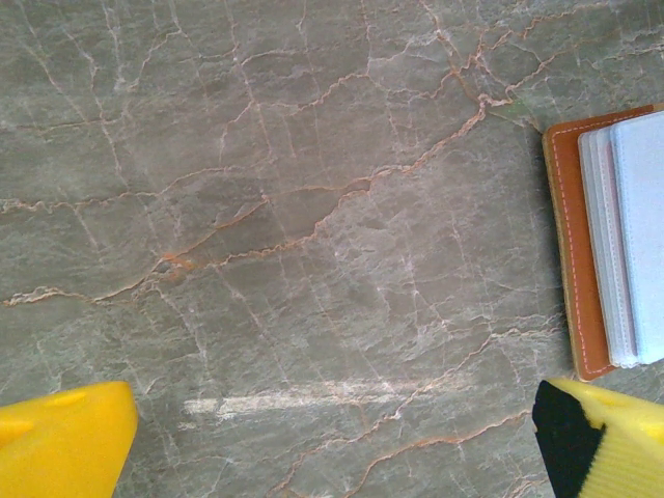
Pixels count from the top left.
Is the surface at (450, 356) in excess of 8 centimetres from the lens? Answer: yes
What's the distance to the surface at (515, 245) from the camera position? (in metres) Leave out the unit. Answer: 0.160
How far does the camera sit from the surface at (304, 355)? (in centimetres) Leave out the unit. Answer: 14.4
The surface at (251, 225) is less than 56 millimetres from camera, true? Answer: no
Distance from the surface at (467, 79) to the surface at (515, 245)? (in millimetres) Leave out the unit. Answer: 66
